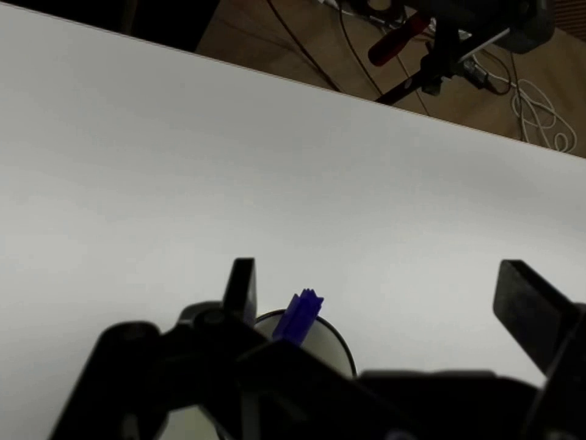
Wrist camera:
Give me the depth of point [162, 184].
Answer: It's roughly 339 millimeters from the lens.
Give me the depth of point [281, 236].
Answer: It's roughly 375 millimeters from the lens.
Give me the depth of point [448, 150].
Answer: It's roughly 479 millimeters from the lens.
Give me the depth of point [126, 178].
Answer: It's roughly 328 millimeters from the lens.
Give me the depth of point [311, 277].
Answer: It's roughly 381 millimeters from the lens.
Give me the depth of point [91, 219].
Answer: It's roughly 313 millimeters from the lens.
